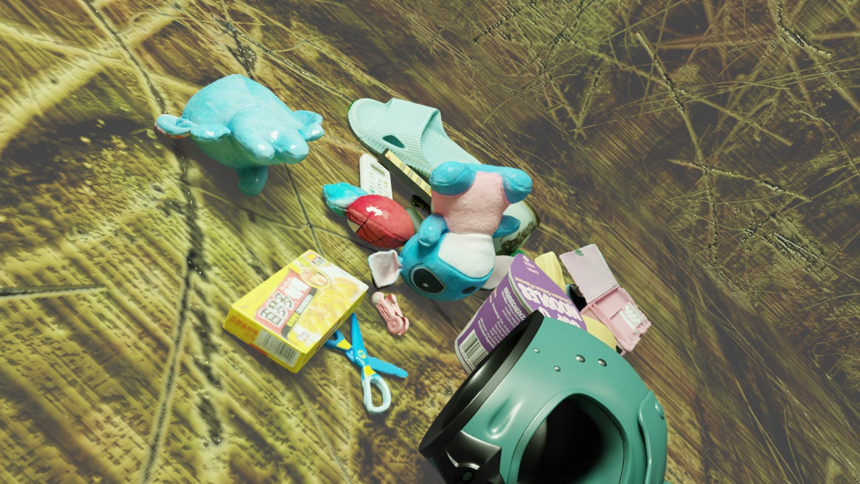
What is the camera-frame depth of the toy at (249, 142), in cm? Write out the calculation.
Opposite edges: (202, 88), (301, 162)
True span across the line of sight ≈ 13.3 cm
Span in pixels = √((301 - 202)² + (162 - 88)²) = 124 px
Focal length ≈ 620 px
Distance from the camera = focal length · true span / span in pixels = 620 · 13.3 / 124 = 66.5 cm
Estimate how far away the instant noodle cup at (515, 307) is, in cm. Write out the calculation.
Opposite edges: (456, 356), (578, 310)
True span across the line of sight ≈ 15.6 cm
Span in pixels = √((578 - 456)² + (356 - 310)²) = 130 px
Distance from the camera = focal length · true span / span in pixels = 620 · 15.6 / 130 = 74.4 cm
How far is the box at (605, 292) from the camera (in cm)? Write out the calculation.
Opposite edges: (564, 253), (632, 350)
True span across the line of sight ≈ 19.2 cm
Span in pixels = √((632 - 564)² + (350 - 253)²) = 118 px
Distance from the camera = focal length · true span / span in pixels = 620 · 19.2 / 118 = 100.9 cm
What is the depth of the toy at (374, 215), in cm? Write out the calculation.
Opposite edges: (322, 186), (414, 233)
True span across the line of sight ≈ 13.0 cm
Span in pixels = √((414 - 322)² + (233 - 186)²) = 103 px
Distance from the camera = focal length · true span / span in pixels = 620 · 13.0 / 103 = 78.3 cm
